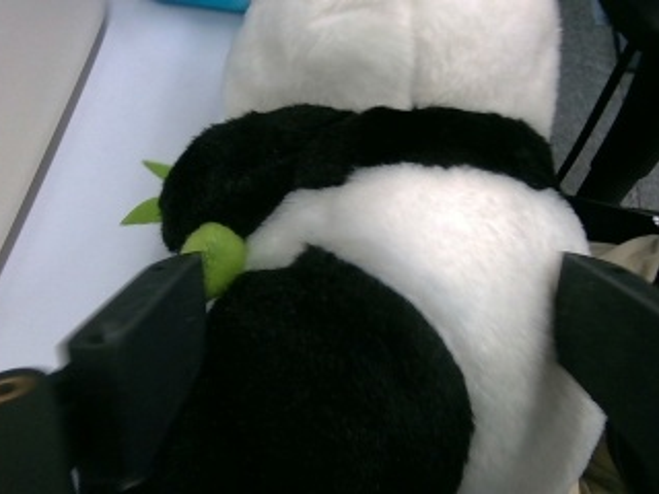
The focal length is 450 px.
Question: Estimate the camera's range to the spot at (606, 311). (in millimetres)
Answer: 80 millimetres

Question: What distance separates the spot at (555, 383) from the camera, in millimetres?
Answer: 97 millimetres

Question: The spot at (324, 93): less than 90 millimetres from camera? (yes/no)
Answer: No

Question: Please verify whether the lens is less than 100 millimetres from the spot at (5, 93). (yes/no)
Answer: No

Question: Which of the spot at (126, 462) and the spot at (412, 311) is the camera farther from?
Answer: The spot at (412, 311)

